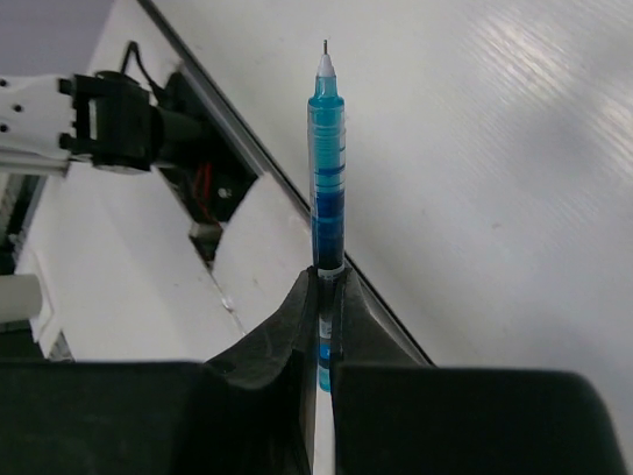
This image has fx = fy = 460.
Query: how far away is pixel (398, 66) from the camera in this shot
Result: About 362 millimetres.
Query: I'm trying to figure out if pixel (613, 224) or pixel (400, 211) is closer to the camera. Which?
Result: Pixel (613, 224).
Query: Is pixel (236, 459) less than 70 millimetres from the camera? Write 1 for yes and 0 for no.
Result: 1
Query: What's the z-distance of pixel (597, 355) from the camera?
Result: About 274 millimetres.
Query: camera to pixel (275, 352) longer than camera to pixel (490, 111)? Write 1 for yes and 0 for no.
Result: 0
